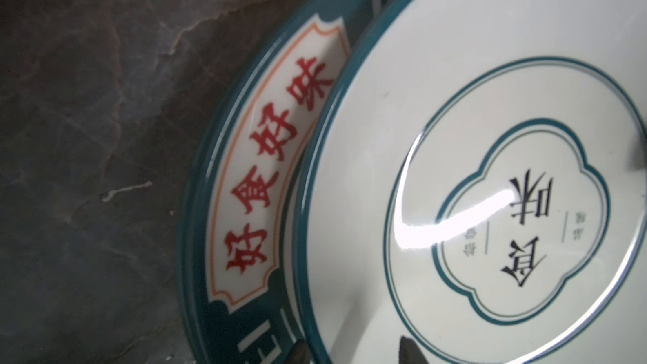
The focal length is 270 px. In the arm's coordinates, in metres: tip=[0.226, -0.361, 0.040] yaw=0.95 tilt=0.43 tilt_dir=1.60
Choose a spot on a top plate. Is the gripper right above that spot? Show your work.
Top plate: pixel (510, 248)
Where the gripper would land: (346, 336)
Error right in the picture ~ 0.076 m
Error up in the picture ~ 0.022 m
Picture right, in the arm's axes = (cos(yaw), sin(yaw)) = (cos(0.95), sin(0.95)) = (0.582, 0.813)
Picture up, in the arm's axes = (-sin(yaw), cos(yaw)) = (-0.813, 0.582)
Move = error right * picture right + error up * picture up = 0.076 * (0.582, 0.813) + 0.022 * (-0.813, 0.582) = (0.026, 0.075) m
Target = tip + move = (0.226, -0.361) + (0.026, 0.075) = (0.252, -0.286) m
Distance to move = sqrt(0.026**2 + 0.075**2) = 0.079 m
Lined up (within 0.02 m)? 0.079 >= 0.02, so no
